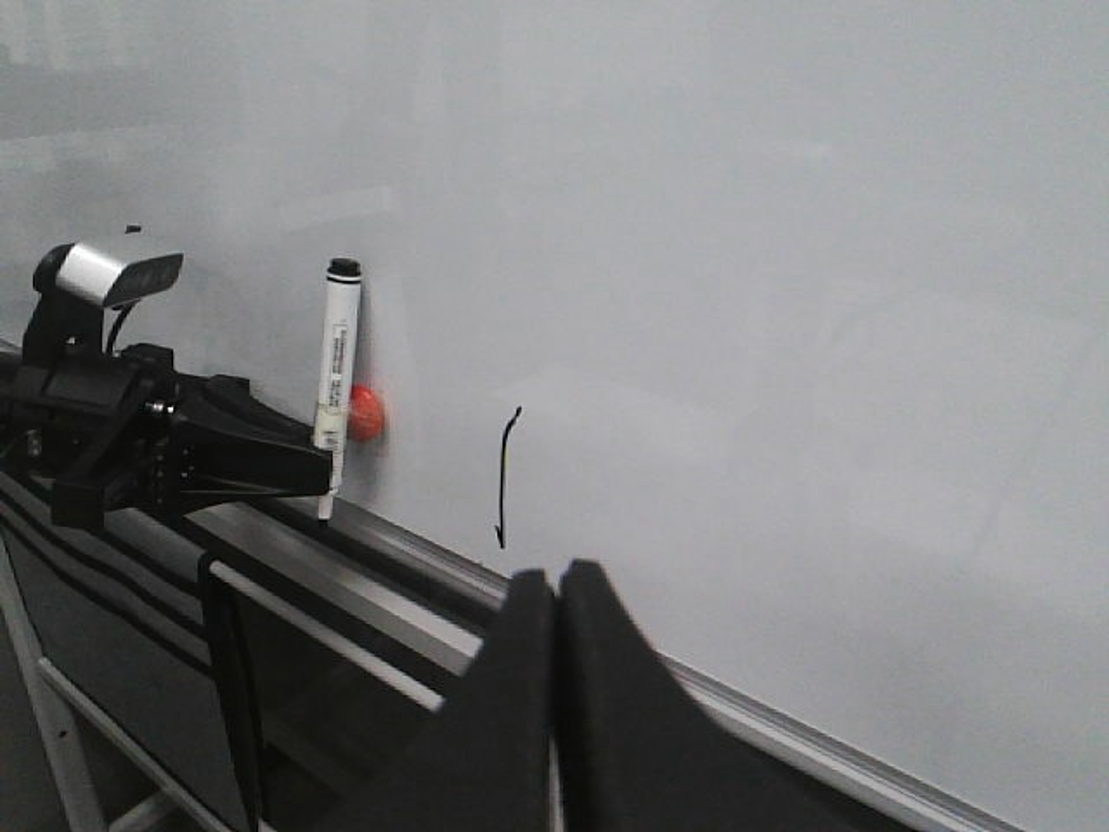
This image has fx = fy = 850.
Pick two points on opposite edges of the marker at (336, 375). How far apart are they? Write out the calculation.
Actual size ≈ 13.2 cm
Endpoints: (325, 522), (345, 258)
Size in the image = √((345 - 325)² + (522 - 258)²) = 265 px
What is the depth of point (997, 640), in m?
0.265
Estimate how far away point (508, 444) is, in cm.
37.3
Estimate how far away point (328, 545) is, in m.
0.503
